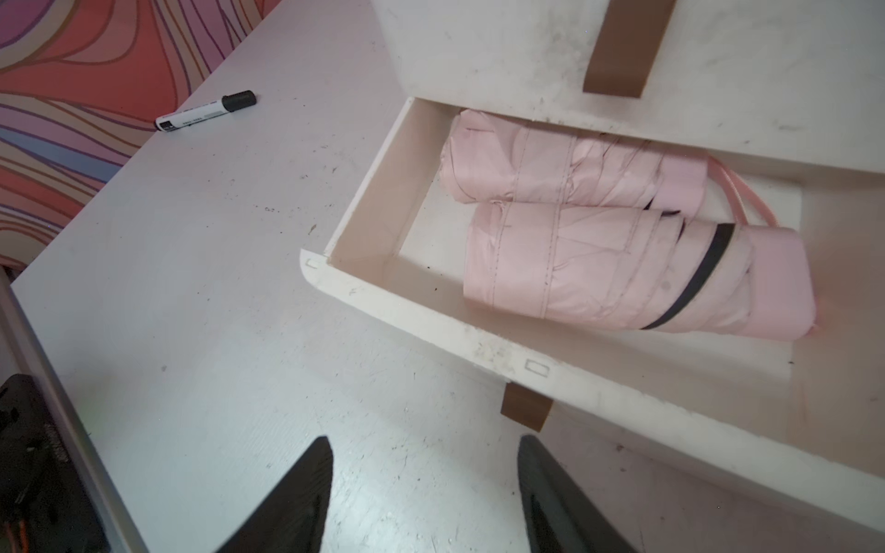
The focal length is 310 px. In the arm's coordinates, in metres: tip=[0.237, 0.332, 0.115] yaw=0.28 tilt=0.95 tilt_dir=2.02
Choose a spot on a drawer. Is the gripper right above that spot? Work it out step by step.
Drawer: at (766, 409)
Where the gripper would land: (468, 448)
Offset right in the image ~ 0.155 m
Offset up in the image ~ 0.019 m
Image right, in the arm's axes = (cos(yaw), sin(yaw)) = (cos(0.28), sin(0.28)) = (0.961, 0.276)
Image up, in the arm's axes = (-sin(yaw), cos(yaw)) = (-0.276, 0.961)
Move = offset right * image right + offset up * image up = 0.155 * (0.961, 0.276) + 0.019 * (-0.276, 0.961) = (0.144, 0.061) m
Target = tip + move = (0.237, 0.332) + (0.144, 0.061) = (0.381, 0.393) m
Length of the move = sqrt(0.144**2 + 0.061**2) = 0.156 m
Lined up (within 0.02 m)? 0.156 >= 0.02, so no
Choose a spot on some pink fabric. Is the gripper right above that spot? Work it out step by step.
Pink fabric: at (508, 160)
Where the gripper would land: (468, 448)
Offset right in the image ~ 0.039 m
Offset up in the image ~ 0.149 m
Image right, in the arm's axes = (cos(yaw), sin(yaw)) = (cos(0.28), sin(0.28)) = (0.961, 0.276)
Image up, in the arm's axes = (-sin(yaw), cos(yaw)) = (-0.276, 0.961)
Move = offset right * image right + offset up * image up = 0.039 * (0.961, 0.276) + 0.149 * (-0.276, 0.961) = (-0.004, 0.154) m
Target = tip + move = (0.237, 0.332) + (-0.004, 0.154) = (0.233, 0.486) m
Length of the move = sqrt((-0.004)**2 + 0.154**2) = 0.154 m
Lined up (within 0.02 m)? 0.154 >= 0.02, so no
